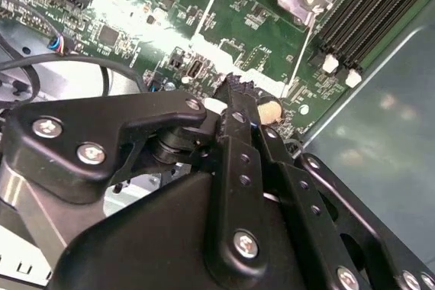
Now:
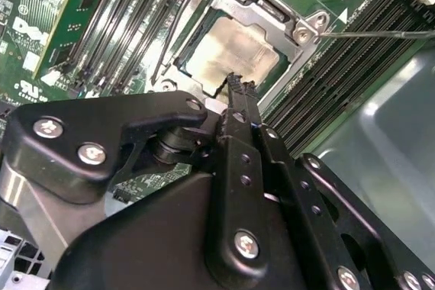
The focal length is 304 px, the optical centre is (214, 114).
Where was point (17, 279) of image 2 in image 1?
hidden
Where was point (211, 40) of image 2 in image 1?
out of view
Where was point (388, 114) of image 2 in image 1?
out of view
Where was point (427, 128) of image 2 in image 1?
out of view
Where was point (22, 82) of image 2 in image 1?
out of view
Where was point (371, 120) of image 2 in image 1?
out of view
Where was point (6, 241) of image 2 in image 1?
hidden
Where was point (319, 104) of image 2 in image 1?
out of view
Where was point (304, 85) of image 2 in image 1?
out of view
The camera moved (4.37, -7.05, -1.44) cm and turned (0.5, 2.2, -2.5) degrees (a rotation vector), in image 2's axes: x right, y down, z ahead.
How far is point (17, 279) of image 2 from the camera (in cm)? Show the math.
Same point in image 1: hidden, so can't triangulate
Estimated depth: about 16.8 cm
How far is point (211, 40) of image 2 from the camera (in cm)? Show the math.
Same point in image 1: out of view, so can't triangulate
Estimated depth: about 16.6 cm
